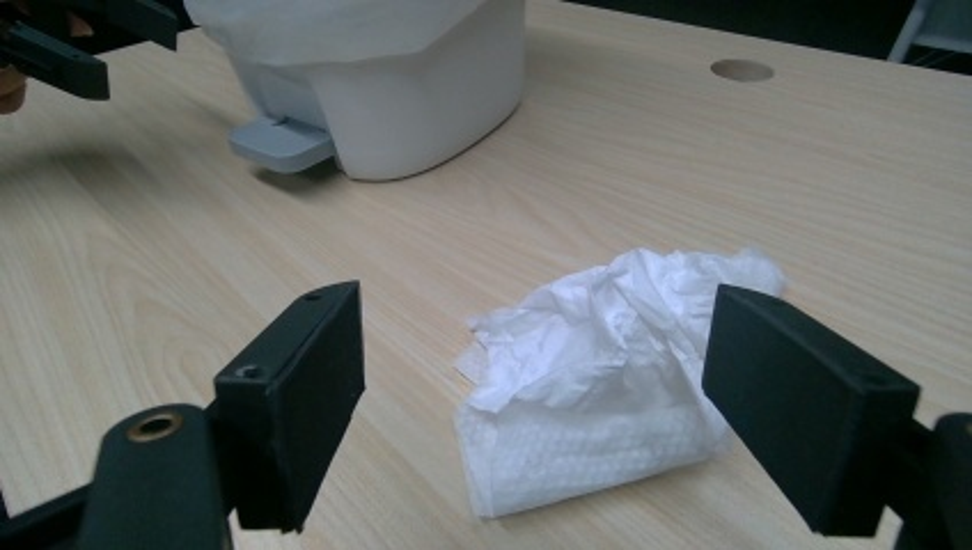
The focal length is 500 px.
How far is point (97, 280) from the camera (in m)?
0.260
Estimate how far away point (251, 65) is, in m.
0.299
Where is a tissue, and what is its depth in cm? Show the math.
Pixel: (597, 379)
Edge pixels: (593, 266), (651, 476)
Size in pixels = sqrt((651 - 593)^2 + (476 - 266)^2) = 218 px
Real size ≈ 7.2 cm
Distance = focal length * real size / size in pixels = 500 * 7.2 / 218 = 16.5 cm
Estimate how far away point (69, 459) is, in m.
0.185
